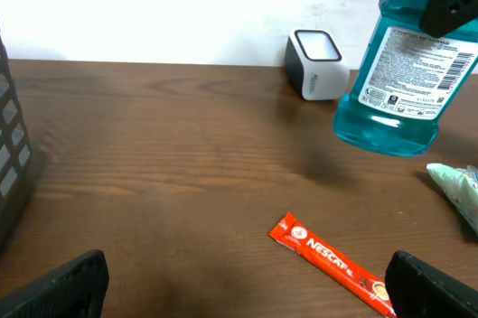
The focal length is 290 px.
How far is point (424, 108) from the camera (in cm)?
20.6
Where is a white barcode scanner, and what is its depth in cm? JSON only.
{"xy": [316, 67], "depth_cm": 48.3}
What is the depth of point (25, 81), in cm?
46.3
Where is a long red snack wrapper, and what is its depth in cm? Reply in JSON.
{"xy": [290, 233], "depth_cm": 28.1}
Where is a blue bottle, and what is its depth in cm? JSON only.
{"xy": [417, 68], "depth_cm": 19.1}
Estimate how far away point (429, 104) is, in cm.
20.4
